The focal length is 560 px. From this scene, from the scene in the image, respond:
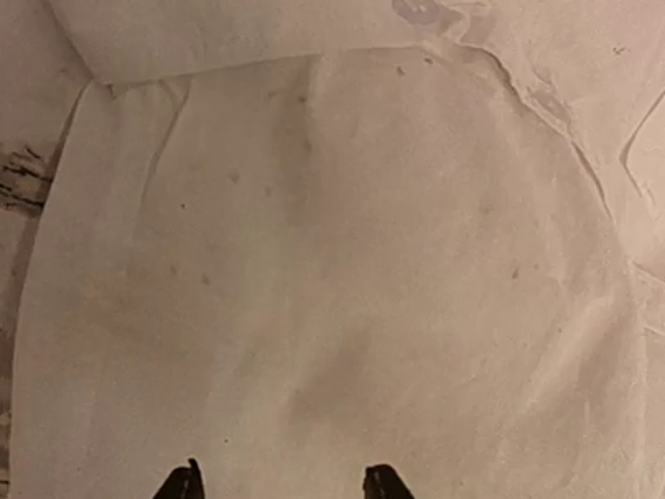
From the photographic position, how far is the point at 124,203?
0.407 ft

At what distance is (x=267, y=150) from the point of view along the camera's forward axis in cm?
14.1

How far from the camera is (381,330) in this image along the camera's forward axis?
154mm

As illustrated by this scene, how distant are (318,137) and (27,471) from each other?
0.12m

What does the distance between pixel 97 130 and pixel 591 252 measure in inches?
5.48

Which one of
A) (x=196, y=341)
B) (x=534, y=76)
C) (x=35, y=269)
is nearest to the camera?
(x=35, y=269)

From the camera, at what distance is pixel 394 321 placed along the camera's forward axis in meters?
0.15

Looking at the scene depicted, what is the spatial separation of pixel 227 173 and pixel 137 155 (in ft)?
0.08

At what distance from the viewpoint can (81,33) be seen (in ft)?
0.36

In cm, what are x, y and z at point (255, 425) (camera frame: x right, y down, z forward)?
(-2.0, 4.8, 14.6)

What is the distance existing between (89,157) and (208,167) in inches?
1.16

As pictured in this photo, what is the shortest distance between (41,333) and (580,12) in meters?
0.22

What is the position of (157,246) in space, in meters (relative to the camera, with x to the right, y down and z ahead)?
(-0.042, 0.000, 0.129)

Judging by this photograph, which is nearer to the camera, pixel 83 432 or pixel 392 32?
pixel 83 432

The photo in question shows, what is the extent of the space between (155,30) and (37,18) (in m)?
0.03

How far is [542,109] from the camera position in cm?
18.4

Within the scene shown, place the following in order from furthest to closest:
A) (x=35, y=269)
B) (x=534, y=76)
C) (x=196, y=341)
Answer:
1. (x=534, y=76)
2. (x=196, y=341)
3. (x=35, y=269)

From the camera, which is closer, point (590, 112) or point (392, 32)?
point (392, 32)

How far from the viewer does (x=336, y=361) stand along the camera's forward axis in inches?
6.09

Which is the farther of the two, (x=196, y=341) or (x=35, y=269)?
(x=196, y=341)

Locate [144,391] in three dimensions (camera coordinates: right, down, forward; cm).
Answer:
(-4.6, 3.6, 13.0)

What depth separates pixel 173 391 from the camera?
134mm

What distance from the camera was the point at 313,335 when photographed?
153mm
